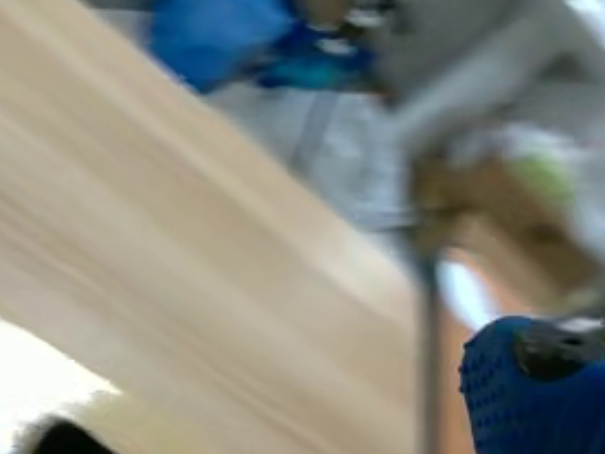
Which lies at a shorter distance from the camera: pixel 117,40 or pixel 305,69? Pixel 117,40
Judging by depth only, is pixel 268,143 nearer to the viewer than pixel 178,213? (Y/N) N
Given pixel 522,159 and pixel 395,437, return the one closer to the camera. Pixel 395,437
